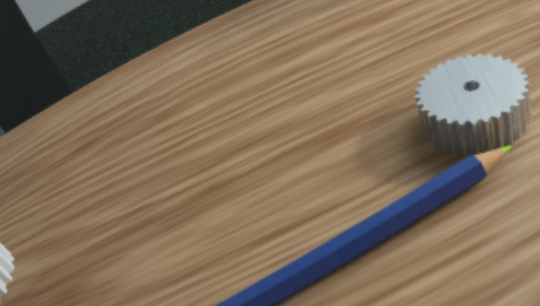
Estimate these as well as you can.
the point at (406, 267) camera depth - 14.0 centimetres
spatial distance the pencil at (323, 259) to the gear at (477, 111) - 6.9 centimetres
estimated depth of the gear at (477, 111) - 15.4 centimetres
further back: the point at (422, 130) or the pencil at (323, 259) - The point at (422, 130)
